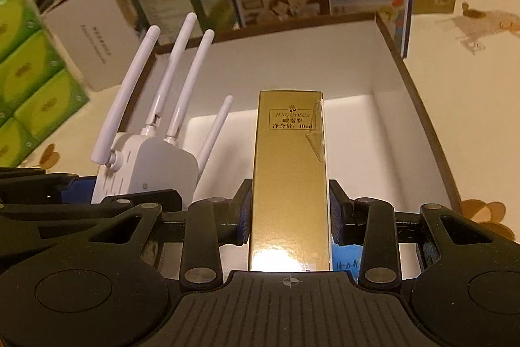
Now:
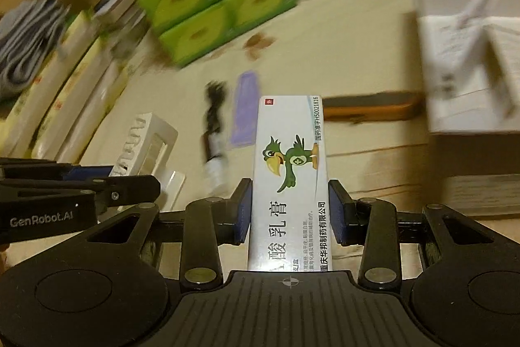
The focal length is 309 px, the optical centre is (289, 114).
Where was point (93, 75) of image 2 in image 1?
out of view
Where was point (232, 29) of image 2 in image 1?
[30, 141]
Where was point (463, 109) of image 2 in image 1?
hidden
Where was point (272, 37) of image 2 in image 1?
[59, 150]
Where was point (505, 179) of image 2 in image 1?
out of view
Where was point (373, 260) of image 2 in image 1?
on the gripper
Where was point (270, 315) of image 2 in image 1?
on the gripper
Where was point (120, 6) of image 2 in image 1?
out of view
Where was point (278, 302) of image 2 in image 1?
on the gripper
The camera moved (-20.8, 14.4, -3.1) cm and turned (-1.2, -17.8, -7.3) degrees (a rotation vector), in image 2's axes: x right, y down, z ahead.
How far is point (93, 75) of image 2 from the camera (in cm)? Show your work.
In image 1: out of view, so can't triangulate
Depth by eye ≈ 51.0 cm
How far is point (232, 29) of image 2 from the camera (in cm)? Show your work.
In image 1: (30, 141)
Lens distortion: too large to triangulate
Depth by eye ≈ 55.2 cm
